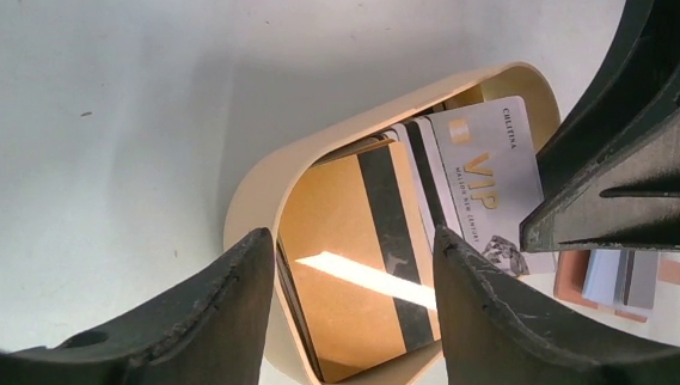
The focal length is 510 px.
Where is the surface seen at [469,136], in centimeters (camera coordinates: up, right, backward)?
(2.3, 5.3, -20.9)

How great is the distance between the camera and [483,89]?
243 mm

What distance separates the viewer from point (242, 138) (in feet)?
0.666

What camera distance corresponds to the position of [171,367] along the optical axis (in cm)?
6.8

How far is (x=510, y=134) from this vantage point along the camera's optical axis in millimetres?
208

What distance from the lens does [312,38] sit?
8.77 inches

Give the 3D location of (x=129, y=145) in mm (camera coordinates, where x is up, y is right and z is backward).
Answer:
(16, -71, -176)

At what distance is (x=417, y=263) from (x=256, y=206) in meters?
0.069

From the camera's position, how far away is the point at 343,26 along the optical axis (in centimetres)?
23.4

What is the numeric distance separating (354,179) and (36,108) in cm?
10.5

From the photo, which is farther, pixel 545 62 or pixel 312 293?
pixel 545 62

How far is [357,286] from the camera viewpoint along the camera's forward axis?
19.6 cm

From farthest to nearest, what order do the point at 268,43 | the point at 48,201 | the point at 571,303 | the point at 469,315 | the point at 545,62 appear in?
the point at 571,303, the point at 545,62, the point at 268,43, the point at 48,201, the point at 469,315

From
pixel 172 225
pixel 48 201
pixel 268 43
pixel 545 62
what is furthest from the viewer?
pixel 545 62

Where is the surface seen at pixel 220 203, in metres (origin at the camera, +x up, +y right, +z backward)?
(-0.004, -0.046, -0.198)

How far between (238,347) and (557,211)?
0.133 metres

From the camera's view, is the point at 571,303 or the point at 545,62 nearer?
the point at 545,62

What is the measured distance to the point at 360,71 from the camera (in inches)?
9.47

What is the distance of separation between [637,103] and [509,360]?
18.7cm

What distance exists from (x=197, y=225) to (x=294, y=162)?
0.047 m

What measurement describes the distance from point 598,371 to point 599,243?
17.0 cm

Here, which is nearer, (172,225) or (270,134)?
(172,225)

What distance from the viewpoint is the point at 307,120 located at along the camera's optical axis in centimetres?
22.3
